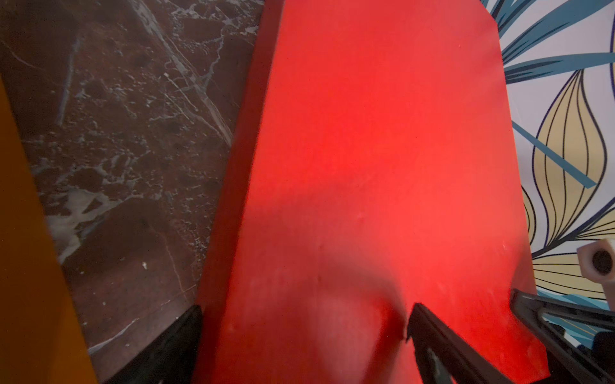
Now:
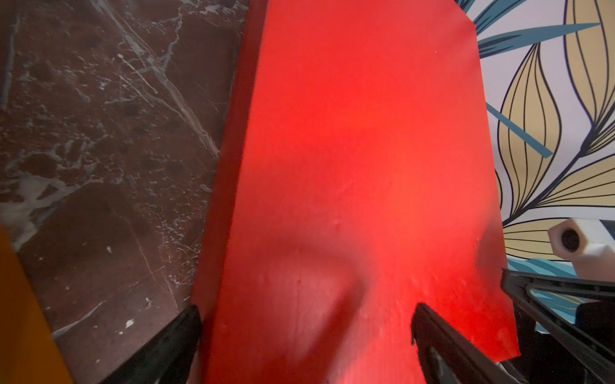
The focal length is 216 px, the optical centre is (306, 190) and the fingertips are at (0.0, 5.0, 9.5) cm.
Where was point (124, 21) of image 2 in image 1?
[172, 42]
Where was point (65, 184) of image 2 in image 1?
[108, 198]
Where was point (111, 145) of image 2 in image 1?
[153, 161]
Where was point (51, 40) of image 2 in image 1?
[105, 60]
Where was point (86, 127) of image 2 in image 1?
[131, 143]
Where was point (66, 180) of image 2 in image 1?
[110, 195]
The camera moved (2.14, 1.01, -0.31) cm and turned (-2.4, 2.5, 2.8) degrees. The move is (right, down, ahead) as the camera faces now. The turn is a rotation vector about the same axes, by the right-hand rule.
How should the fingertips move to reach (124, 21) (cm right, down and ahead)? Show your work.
Match in image 1: (172, 42)
Lens distortion: small
With the camera's turn undone = (172, 42) rotated by (2.4, -2.5, -2.8) degrees = (146, 31)
Shift in x = 146 - 124 = 22 px
Pixels from centre = 146 - 306 = -160 px
Depth = (focal length × move right - pixels from centre × move ahead) / shift = (216 × 2.14 - (-160) × (-0.31)) / 22 = (462.24 - 49.6) / 22 = 412.64 / 22 = 18.8 cm
Right of the camera ≈ -15.9 cm
Down from the camera ≈ -13.9 cm
Offset = (right, down, depth) - fingertips = (-15.9, -13.9, 18.8) - (0.0, 5.0, 9.5) = (-15.9, -18.9, 9.3) cm
Would the fingertips close on that exact spot? no
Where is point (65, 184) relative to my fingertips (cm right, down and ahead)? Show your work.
Match in image 1: (108, 198)
Lens distortion: small
With the camera's turn undone = (108, 198) rotated by (2.4, -2.5, -2.8) degrees = (91, 199)
Shift in x = 91 - 65 = 26 px
Pixels from centre = 91 - 306 = -215 px
Depth = (focal length × move right - pixels from centre × move ahead) / shift = (216 × 2.14 - (-215) × (-0.31)) / 26 = (462.24 - 66.65) / 26 = 395.59 / 26 = 15.2 cm
Right of the camera ≈ -17.1 cm
Down from the camera ≈ -0.5 cm
Offset = (right, down, depth) - fingertips = (-17.1, -0.5, 15.2) - (0.0, 5.0, 9.5) = (-17.1, -5.5, 5.7) cm
Would the fingertips close on that exact spot? no
